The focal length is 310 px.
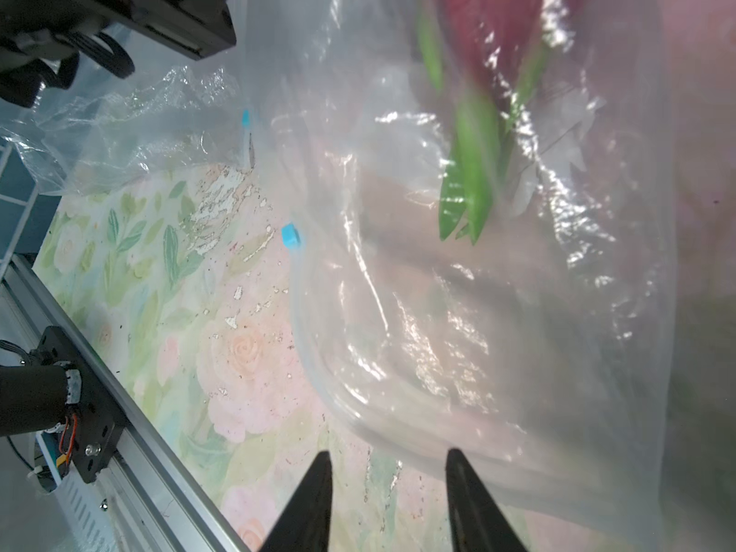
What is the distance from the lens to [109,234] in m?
0.400

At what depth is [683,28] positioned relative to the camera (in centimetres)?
16.7

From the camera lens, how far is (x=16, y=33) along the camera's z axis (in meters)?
0.147

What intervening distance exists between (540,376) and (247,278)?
0.236 metres

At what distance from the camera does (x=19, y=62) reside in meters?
0.166

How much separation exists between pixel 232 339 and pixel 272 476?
0.108 m

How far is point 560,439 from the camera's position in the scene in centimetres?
15.5

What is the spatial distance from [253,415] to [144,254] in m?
0.229

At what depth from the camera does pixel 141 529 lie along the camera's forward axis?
0.282m

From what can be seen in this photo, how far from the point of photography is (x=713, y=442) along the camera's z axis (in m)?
0.130

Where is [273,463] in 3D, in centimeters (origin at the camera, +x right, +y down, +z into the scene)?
(-7.0, 13.1, 23.2)

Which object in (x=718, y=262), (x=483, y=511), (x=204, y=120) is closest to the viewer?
(x=483, y=511)

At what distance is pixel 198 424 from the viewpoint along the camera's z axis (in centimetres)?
27.5

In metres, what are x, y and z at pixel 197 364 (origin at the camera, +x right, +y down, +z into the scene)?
(-0.155, 0.076, 0.288)

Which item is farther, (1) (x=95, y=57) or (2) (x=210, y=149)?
(2) (x=210, y=149)

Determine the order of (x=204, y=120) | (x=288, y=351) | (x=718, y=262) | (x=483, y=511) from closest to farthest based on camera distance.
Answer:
(x=483, y=511) < (x=718, y=262) < (x=288, y=351) < (x=204, y=120)

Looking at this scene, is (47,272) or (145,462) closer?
(145,462)

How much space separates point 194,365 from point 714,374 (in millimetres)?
356

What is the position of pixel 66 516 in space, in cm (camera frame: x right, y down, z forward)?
(-31.8, 23.7, 33.5)

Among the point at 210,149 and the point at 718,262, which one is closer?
the point at 718,262

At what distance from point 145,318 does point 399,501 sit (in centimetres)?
30.7

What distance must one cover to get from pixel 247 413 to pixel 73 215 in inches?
16.23

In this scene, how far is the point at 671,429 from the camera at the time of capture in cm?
13.7
